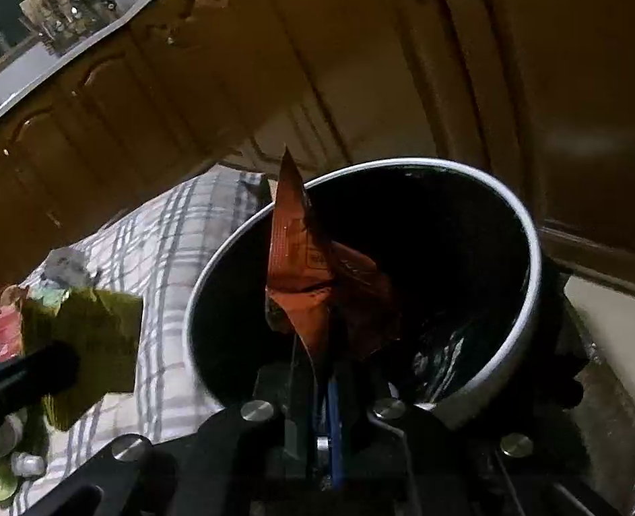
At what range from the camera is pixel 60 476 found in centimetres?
21.3

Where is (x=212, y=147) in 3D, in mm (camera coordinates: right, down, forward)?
(-395, -409, 1484)

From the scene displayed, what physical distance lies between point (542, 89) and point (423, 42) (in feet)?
0.601

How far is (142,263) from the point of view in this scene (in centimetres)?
35.0

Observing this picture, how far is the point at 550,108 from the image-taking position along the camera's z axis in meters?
0.447

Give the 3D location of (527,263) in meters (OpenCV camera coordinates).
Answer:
(0.098, 0.004, 0.176)

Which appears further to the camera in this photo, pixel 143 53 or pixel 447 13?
pixel 143 53

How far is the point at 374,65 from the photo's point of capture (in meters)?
0.622

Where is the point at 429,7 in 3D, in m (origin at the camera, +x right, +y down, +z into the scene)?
(0.151, -0.329, 0.464)

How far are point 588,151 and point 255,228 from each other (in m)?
0.448

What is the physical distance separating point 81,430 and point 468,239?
0.946 feet

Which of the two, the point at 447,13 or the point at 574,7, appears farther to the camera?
the point at 447,13

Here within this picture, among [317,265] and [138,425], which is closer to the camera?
[317,265]

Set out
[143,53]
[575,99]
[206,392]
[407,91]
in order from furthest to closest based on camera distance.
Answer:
[143,53] > [407,91] > [575,99] > [206,392]

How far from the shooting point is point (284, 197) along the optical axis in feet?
0.402

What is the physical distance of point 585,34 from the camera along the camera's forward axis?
0.338m

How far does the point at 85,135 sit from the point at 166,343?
1.390 m

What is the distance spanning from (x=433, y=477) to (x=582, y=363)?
6.96 inches

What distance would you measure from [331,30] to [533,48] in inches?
13.90

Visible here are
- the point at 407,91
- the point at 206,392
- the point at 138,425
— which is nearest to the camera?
the point at 206,392

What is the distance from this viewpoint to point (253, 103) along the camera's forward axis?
1.015 m

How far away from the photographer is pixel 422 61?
0.547m

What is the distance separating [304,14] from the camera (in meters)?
0.636
